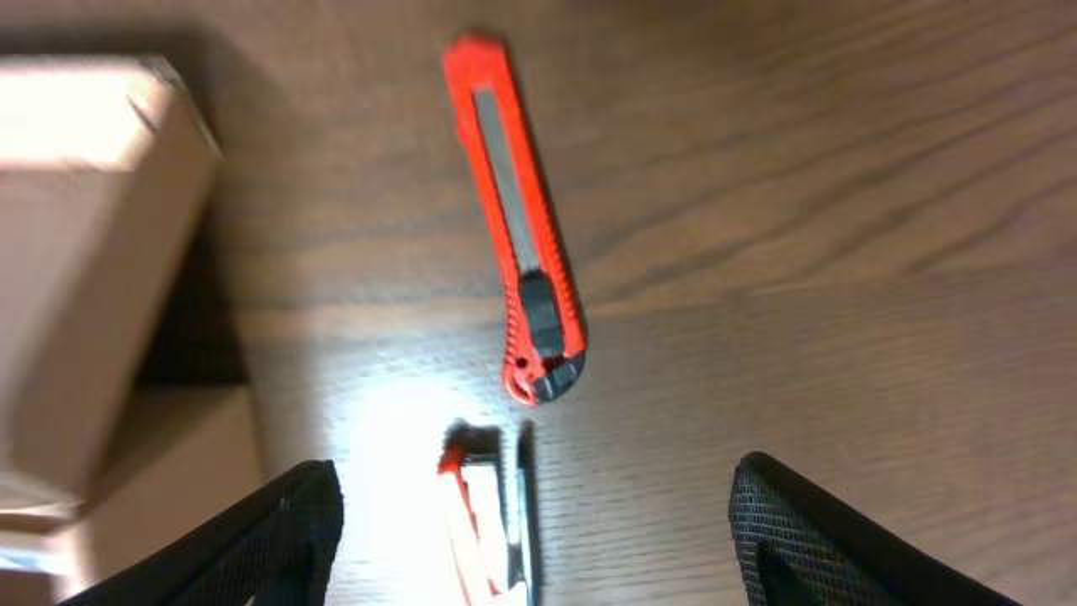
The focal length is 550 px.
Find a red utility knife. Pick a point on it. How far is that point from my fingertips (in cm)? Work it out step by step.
Where the fingertips would meet: at (532, 501), depth ≈ 9.5 cm
Red utility knife: at (544, 325), depth ≈ 22.4 cm
Forward = object depth − fingertip depth = 22.4 − 9.5 = 12.9 cm
Right of the fingertips ≈ 0.5 cm
Down from the fingertips ≈ -2.5 cm
Distance = √(forward² + right² + down²) = √(12.9² + 0.5² + (-2.5)²) = 13.1 cm
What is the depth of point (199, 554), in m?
0.06
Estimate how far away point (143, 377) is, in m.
0.24
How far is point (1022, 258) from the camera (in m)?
0.23
